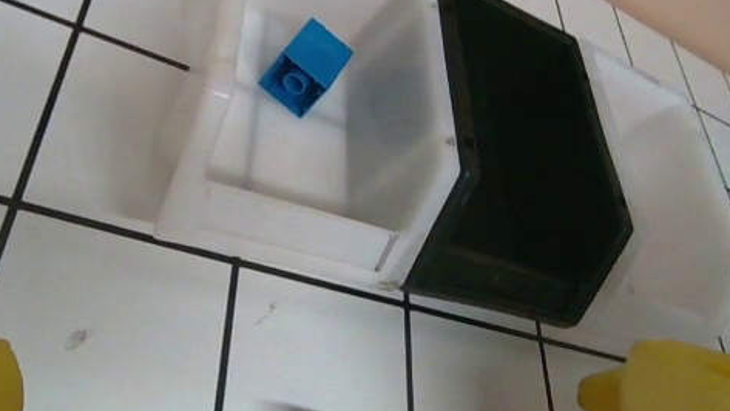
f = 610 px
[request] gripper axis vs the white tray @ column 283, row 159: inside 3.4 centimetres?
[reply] nope
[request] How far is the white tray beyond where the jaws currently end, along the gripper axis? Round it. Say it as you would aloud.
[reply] twenty-two centimetres
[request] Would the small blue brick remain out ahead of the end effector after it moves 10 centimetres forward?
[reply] yep
